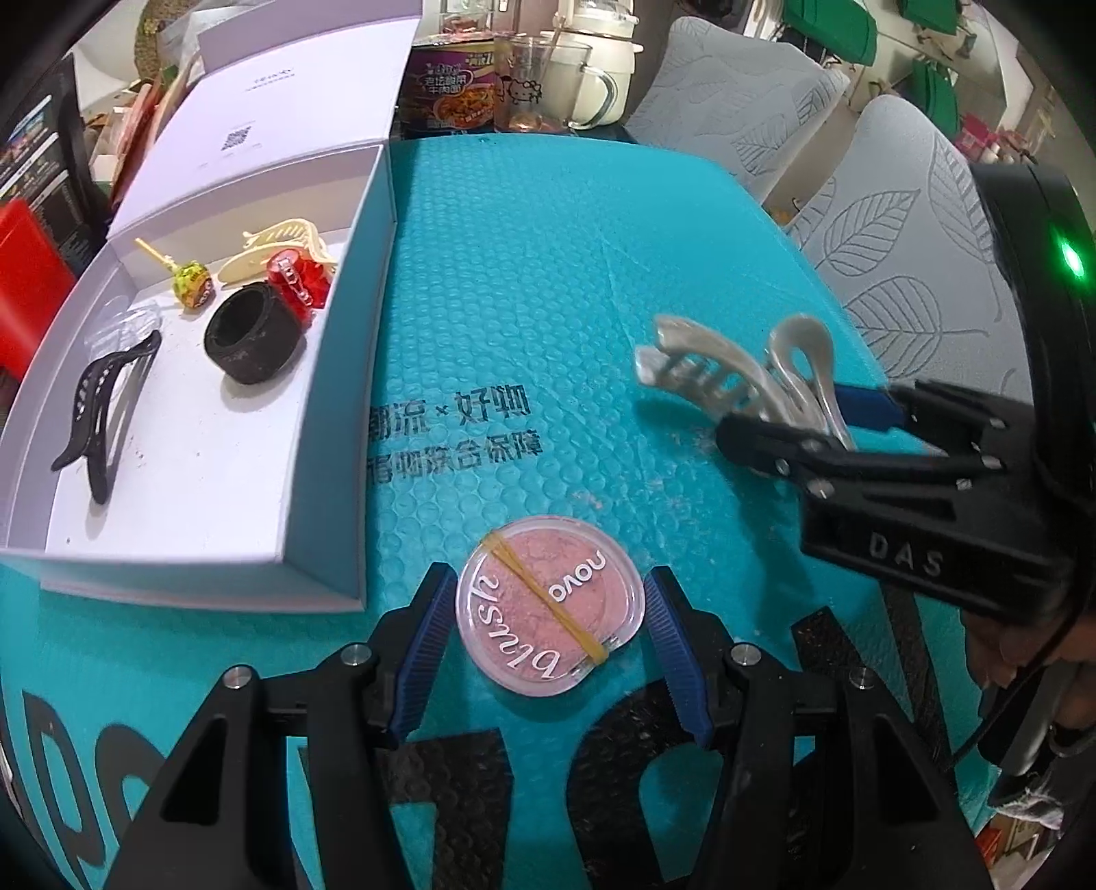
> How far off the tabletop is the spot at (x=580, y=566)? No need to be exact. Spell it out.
Two centimetres.
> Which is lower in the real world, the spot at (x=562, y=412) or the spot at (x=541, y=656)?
The spot at (x=562, y=412).
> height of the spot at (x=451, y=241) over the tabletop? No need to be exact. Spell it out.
Zero centimetres.
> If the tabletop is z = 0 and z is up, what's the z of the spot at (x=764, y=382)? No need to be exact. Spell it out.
Four centimetres.
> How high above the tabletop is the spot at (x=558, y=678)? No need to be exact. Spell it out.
Two centimetres.
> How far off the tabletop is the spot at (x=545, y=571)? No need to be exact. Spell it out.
Two centimetres.
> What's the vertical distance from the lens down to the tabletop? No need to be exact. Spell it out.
Fourteen centimetres.
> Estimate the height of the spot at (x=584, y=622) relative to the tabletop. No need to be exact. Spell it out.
Two centimetres.
